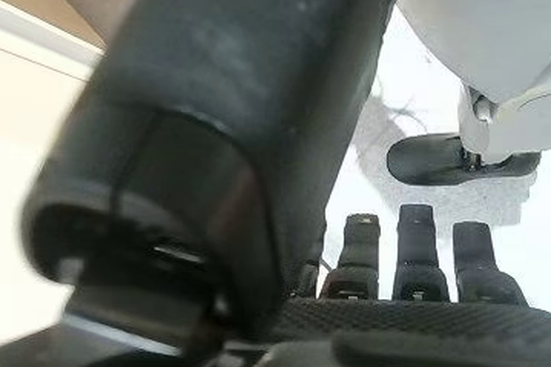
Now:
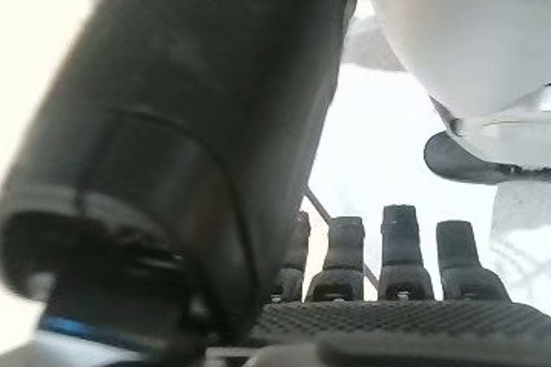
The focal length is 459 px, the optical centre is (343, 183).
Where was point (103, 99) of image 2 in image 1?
on the gripper
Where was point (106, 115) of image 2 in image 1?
on the gripper
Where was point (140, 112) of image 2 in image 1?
on the gripper
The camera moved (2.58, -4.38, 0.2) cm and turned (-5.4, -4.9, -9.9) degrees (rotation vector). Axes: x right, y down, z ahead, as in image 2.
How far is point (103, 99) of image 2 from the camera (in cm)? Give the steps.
Match in image 1: it moves with the camera, so can't triangulate
Estimated depth ≈ 5.1 cm
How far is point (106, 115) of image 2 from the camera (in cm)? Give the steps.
Match in image 1: it moves with the camera, so can't triangulate
Estimated depth ≈ 5.0 cm
